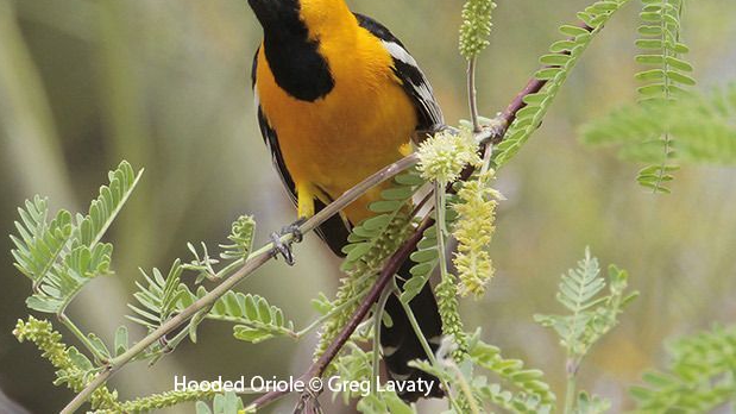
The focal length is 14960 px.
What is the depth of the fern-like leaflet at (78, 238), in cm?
354.2
